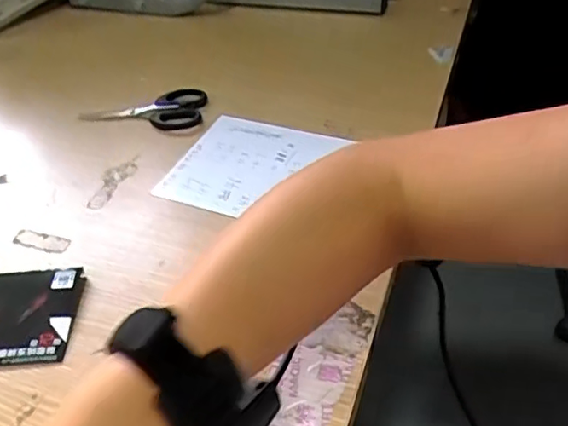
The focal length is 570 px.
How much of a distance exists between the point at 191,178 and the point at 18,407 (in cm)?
23.0

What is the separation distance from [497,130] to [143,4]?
2.161 feet

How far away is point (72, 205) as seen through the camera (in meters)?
0.496

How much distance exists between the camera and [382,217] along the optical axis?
256mm

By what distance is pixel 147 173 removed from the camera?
1.715ft

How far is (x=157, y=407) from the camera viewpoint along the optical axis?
21.7 cm

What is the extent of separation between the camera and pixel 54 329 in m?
0.392

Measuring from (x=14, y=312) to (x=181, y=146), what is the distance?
0.218m

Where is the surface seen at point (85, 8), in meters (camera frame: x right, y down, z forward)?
(-0.290, -0.300, 0.829)

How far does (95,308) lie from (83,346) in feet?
0.111

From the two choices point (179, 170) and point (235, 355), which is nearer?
point (235, 355)

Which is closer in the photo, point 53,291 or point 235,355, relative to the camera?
point 235,355

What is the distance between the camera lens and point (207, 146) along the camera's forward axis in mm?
544

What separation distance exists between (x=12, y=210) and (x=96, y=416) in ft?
1.123

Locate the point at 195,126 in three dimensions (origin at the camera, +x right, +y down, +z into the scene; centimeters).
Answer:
(-9.0, -8.8, 57.8)

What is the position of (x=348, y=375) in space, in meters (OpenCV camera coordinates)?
(0.040, 0.101, 0.355)

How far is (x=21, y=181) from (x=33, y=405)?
243 millimetres

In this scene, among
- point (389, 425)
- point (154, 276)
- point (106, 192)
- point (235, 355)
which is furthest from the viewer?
point (389, 425)

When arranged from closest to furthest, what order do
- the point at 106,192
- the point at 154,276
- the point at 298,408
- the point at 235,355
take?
1. the point at 235,355
2. the point at 298,408
3. the point at 154,276
4. the point at 106,192

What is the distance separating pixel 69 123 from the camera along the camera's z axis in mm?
592

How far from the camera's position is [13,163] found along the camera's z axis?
546mm

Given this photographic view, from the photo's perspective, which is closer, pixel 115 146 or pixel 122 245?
pixel 122 245

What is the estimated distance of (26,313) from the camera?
0.402 meters
